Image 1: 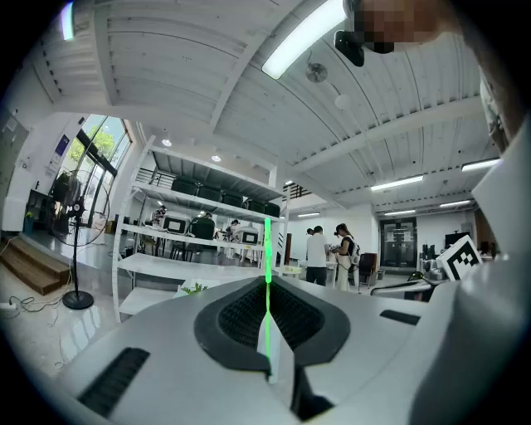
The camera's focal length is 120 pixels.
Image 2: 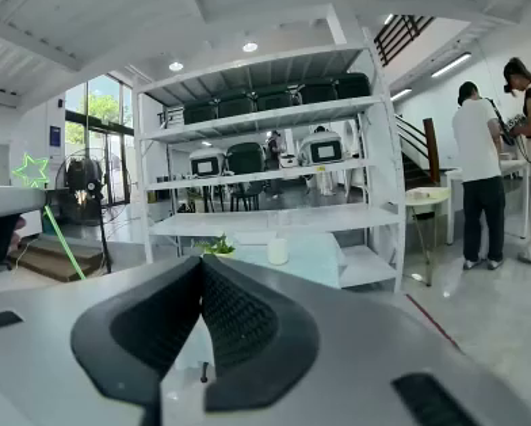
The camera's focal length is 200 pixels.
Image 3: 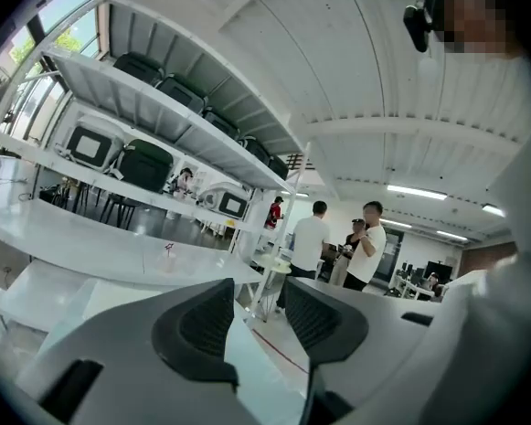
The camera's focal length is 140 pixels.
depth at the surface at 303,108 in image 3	1.85 meters
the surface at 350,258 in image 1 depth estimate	1.99 meters
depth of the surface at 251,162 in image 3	0.85 meters
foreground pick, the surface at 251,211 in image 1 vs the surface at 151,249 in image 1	the surface at 251,211 in image 1
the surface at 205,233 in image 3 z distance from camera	3.65 meters
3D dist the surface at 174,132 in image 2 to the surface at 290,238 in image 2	1.13 meters
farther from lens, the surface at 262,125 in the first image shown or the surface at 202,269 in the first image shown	the surface at 262,125 in the first image shown
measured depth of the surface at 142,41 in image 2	1.58 meters
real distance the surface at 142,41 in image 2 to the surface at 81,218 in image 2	3.80 meters
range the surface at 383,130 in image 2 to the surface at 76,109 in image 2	6.50 meters
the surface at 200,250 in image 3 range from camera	1.22 meters
